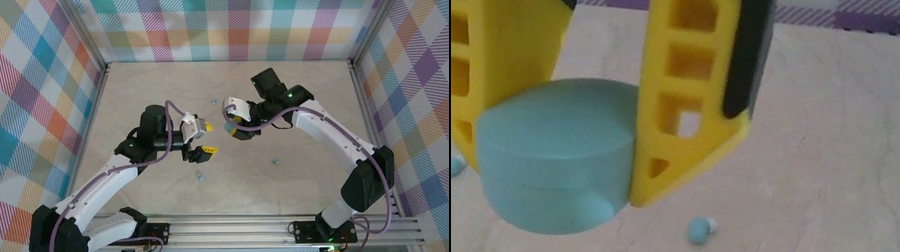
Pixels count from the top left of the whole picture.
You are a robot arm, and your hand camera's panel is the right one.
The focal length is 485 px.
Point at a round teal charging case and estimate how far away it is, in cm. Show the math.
Pixel: (546, 161)
Opposite edges: (478, 156), (633, 156)
Size in pixels = 633 - 478 = 155 px
True size ≈ 3.6 cm
Distance = focal length × true size / size in pixels = 485 × 3.6 / 155 = 11.3 cm
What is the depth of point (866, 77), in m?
0.553
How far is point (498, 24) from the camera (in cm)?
12.1
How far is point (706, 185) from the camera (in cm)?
43.7
